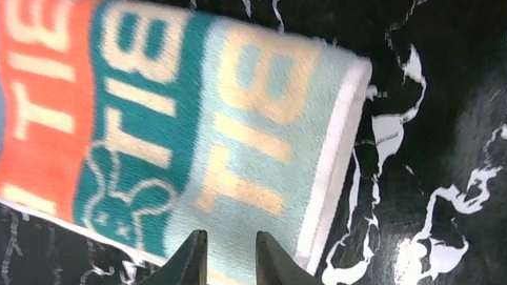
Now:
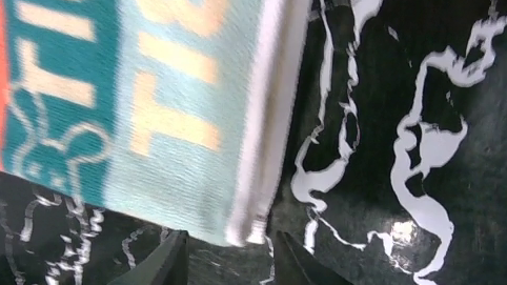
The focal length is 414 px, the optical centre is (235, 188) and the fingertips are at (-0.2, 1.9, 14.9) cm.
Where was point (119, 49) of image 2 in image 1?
[197, 125]
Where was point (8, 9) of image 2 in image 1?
[98, 83]
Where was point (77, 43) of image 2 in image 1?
[158, 116]
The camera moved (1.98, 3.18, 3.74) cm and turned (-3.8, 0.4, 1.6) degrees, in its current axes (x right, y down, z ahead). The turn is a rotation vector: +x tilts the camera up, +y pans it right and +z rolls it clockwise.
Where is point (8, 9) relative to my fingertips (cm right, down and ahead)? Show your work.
Same point in image 1: (98, 83)
Lens distortion: small
Without the rotation = (98, 83) rotated by (3.8, -0.4, -1.6) degrees = (89, 57)
Disparity in x = 89 - 8 = 81 px
Pixels from centre = 89 - 235 = -146 px
Depth = (focal length * move right - pixels from centre * move ahead) / disparity = (414 * 1.98 - (-146) * 3.74) / 81 = (819.72 - (-546.04)) / 81 = 1365.76 / 81 = 16.9 cm
Right of the camera: about -9.4 cm
Down from the camera: about -7.4 cm
Offset = (right, down, depth) - fingertips = (-9.4, -7.4, 16.9) - (-0.2, 1.9, 14.9) = (-9.2, -9.3, 2.0) cm
Would the fingertips close on that exact spot? no
